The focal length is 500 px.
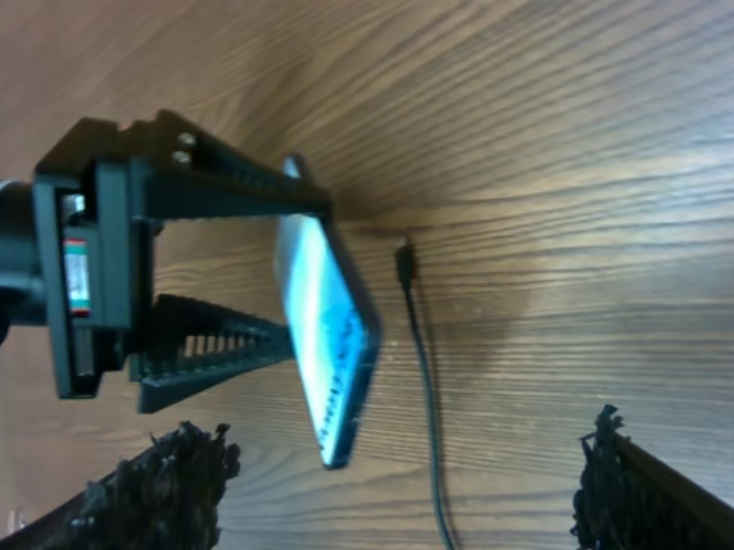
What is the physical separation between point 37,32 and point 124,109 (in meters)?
0.219

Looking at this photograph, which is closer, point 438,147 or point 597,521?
point 597,521

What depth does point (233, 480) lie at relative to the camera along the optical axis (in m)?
0.444

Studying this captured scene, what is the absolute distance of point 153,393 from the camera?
0.220 metres

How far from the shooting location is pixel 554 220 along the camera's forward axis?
0.834 ft

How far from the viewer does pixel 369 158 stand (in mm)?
325

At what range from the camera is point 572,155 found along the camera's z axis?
246 mm

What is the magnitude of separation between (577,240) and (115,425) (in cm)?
53.6

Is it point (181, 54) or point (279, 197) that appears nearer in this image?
point (279, 197)

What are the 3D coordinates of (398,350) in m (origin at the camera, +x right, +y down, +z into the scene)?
(0.021, 0.049, 0.322)

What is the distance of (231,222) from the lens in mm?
416

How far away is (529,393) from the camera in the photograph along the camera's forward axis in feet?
0.884

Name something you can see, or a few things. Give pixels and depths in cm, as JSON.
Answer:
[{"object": "phone", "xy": [329, 344], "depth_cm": 19.7}]

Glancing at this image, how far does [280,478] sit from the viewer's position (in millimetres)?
405

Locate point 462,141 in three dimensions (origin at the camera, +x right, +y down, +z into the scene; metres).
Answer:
(0.056, -0.077, 0.283)

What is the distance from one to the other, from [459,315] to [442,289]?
1.9 centimetres

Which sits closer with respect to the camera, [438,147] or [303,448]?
[438,147]

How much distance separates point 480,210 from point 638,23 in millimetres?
118
